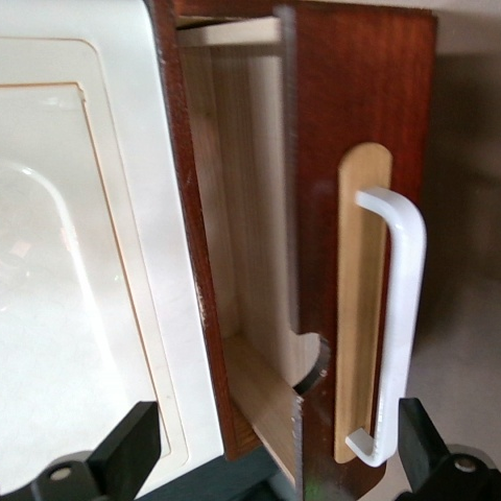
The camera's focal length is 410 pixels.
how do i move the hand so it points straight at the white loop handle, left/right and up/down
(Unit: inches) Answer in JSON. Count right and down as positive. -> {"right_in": 2.2, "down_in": -0.5}
